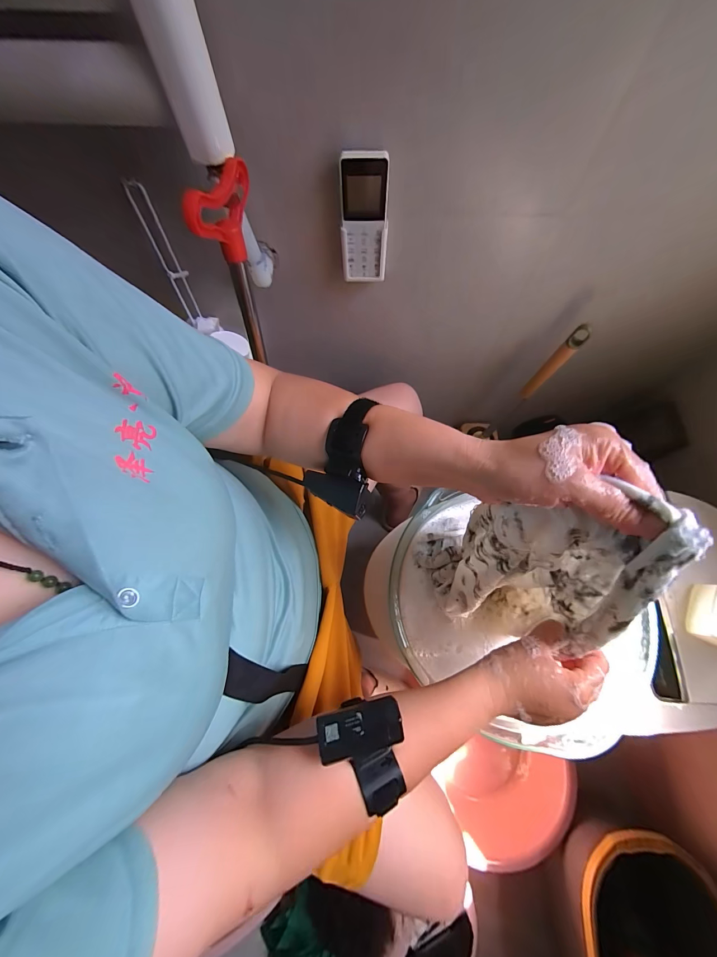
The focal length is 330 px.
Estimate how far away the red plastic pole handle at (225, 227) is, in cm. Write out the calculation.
Endpoints: (232, 157), (228, 264)
Actual size ≈ 10.7 cm
Size in the image = √((232 - 228)² + (264 - 157)²) = 107 px
Distance from the camera = focal length · actual size / size in the image = 330 · 10.7 / 107 = 33.0 cm
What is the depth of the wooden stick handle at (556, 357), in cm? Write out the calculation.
Endpoints: (589, 326), (520, 397)
Actual size ≈ 18.1 cm
Size in the image = √((589 - 520)² + (397 - 326)²) = 99 px
Distance from the camera = focal length · actual size / size in the image = 330 · 18.1 / 99 = 60.3 cm
